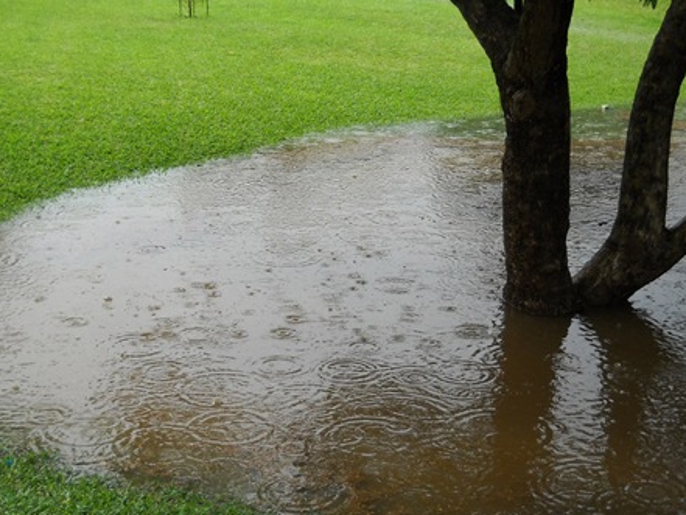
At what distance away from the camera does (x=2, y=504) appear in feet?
14.2

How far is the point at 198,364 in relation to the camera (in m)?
6.09

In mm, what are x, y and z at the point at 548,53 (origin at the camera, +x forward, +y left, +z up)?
(5974, -1051, 1043)

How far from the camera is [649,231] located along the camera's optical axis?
6.31m

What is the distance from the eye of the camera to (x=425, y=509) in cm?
470

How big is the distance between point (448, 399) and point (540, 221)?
47.0 inches

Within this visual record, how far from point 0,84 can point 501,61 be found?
7869mm

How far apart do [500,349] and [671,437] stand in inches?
47.5

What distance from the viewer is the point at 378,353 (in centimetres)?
628

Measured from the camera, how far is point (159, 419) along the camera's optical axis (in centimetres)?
545

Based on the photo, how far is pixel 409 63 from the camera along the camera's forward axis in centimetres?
1613

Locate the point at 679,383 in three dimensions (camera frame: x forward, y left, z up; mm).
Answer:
(5973, -1703, -638)

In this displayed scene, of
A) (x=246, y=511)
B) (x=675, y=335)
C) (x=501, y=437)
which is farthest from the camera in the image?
(x=675, y=335)

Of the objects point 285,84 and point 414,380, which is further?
point 285,84

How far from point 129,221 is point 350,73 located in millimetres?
7034

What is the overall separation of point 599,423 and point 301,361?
1.57 meters

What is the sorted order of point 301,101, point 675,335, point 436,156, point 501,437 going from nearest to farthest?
point 501,437 → point 675,335 → point 436,156 → point 301,101

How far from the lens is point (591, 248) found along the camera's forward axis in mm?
7970

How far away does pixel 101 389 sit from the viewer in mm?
5757

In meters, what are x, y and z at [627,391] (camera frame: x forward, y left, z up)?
(5.90, -1.42, -0.67)

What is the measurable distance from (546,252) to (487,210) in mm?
2541

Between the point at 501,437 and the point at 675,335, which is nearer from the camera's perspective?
the point at 501,437
